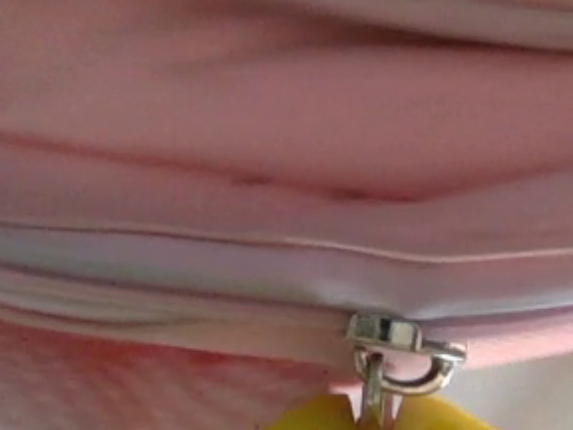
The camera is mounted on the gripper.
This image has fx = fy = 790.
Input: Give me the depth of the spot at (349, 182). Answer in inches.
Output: Maybe 3.9 inches.
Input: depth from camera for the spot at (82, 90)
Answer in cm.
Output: 9.8 centimeters or so.
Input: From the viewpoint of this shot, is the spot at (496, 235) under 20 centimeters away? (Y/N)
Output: Y
